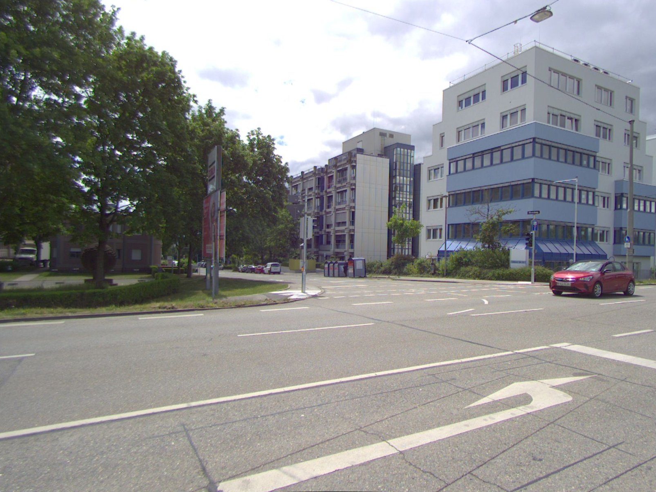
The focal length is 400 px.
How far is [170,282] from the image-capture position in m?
18.9

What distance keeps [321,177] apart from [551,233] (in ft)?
147

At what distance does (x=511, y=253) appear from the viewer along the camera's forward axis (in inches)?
1159

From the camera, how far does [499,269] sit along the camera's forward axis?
28.8 m

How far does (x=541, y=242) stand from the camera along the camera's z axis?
122ft

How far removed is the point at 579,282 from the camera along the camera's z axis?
15.7 m

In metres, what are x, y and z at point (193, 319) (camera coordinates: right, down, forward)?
(-2.99, 1.57, 9.04)

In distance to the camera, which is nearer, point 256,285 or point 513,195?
point 256,285

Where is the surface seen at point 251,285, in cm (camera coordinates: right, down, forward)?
(-390, 194, 2052)

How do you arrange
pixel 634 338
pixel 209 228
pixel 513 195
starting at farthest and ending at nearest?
pixel 513 195
pixel 209 228
pixel 634 338

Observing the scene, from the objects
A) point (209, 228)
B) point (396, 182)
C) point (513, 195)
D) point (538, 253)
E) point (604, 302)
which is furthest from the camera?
point (396, 182)

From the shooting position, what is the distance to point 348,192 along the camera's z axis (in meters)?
64.8

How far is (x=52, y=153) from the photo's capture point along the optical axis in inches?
585

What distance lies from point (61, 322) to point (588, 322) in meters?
11.4

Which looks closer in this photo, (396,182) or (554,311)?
(554,311)

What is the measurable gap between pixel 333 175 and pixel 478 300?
57765 mm

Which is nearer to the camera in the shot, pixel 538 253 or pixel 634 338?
pixel 634 338

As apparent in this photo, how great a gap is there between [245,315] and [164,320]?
5.92ft

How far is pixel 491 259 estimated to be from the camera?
29.9 m

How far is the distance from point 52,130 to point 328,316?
12735 mm

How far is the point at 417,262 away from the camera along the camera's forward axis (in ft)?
119

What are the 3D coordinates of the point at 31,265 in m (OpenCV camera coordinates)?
(-33.43, 2.13, 46.31)

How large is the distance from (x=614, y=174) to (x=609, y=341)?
48.2 m
